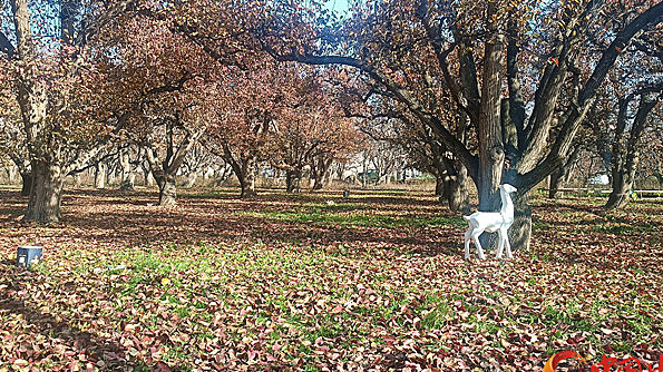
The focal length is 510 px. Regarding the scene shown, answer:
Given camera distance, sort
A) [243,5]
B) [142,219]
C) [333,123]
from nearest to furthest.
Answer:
[243,5] → [142,219] → [333,123]

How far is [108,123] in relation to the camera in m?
17.3

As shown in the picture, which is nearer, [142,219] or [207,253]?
[207,253]

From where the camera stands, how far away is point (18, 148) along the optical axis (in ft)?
45.9

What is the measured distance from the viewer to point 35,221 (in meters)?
14.9

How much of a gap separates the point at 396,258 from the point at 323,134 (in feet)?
92.3

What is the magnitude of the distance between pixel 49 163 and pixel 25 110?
168cm

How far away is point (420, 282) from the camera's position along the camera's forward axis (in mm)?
8501

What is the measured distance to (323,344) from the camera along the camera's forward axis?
567 centimetres

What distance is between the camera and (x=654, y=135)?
34.9m

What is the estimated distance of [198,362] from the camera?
5094 mm

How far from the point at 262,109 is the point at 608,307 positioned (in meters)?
26.7

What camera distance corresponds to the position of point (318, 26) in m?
13.2

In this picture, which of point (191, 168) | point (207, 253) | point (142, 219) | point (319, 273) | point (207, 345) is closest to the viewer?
point (207, 345)

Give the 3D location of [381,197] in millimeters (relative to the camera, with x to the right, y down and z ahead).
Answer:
(3372, 773, 35268)

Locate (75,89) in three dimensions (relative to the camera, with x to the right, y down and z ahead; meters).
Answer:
(-7.22, -2.71, 13.93)

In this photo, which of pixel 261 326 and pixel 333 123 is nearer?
pixel 261 326

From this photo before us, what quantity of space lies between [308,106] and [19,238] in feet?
79.0

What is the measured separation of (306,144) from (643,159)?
25.5 meters

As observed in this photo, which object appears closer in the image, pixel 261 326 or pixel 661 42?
pixel 261 326

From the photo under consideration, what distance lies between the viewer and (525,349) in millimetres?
5582

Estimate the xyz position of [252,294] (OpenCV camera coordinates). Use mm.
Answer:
(-1173, 1596, 7565)

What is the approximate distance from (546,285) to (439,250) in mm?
3454
